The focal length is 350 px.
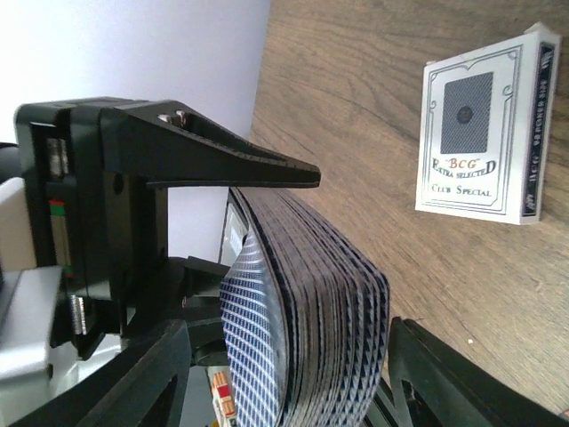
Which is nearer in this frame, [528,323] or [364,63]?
[528,323]

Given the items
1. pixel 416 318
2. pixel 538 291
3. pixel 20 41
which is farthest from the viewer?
pixel 20 41

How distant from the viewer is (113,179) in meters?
0.118

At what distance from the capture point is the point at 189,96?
1.729 ft

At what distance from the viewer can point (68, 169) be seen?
0.377 ft

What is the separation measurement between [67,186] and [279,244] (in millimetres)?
75

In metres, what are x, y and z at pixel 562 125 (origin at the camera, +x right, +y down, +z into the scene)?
(0.133, -0.042, 0.163)

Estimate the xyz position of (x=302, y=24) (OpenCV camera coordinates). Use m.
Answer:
(0.022, -0.206, 0.376)

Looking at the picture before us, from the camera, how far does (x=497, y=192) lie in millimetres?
174

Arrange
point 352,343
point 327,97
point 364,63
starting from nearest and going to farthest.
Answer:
point 352,343, point 364,63, point 327,97

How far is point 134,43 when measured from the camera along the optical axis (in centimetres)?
46.3

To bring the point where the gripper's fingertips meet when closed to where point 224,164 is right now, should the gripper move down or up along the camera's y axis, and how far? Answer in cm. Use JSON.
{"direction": "up", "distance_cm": 5.2}

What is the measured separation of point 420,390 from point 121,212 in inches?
4.32

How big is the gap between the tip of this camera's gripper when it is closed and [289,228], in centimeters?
3.1

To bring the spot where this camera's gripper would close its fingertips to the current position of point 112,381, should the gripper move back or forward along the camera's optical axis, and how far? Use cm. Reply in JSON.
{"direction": "back", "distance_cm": 3.6}

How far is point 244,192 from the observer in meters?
0.126

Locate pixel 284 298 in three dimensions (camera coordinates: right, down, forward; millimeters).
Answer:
(0, 20, 82)

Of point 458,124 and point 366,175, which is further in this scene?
point 366,175

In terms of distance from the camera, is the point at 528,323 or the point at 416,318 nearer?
the point at 528,323

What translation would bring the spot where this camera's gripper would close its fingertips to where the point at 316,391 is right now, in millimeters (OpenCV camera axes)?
(7, 12, -6)

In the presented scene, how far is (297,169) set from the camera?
134 mm

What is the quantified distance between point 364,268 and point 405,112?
0.197m

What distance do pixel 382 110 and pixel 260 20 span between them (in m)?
0.327

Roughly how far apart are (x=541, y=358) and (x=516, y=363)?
1.4cm

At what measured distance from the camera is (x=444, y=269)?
22.5 cm

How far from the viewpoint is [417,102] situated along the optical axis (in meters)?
0.240

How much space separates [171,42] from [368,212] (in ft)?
1.237
